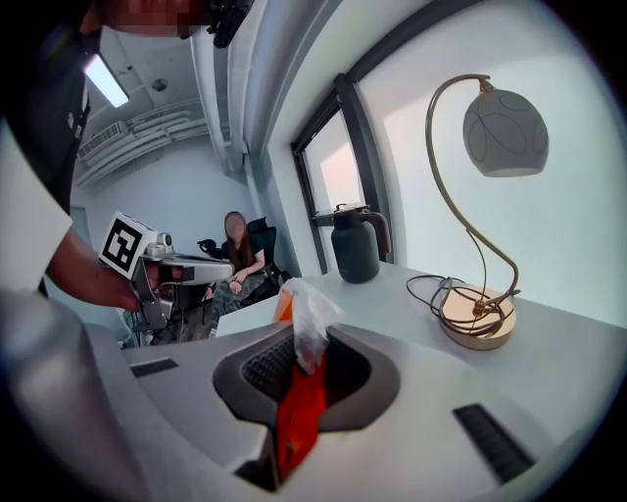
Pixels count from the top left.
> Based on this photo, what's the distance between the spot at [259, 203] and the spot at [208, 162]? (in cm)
122.5
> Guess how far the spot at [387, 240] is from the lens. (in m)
0.362
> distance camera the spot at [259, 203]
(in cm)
193.6
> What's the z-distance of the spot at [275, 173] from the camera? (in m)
1.392
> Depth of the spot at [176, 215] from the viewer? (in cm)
182.0
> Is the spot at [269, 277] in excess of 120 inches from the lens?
No
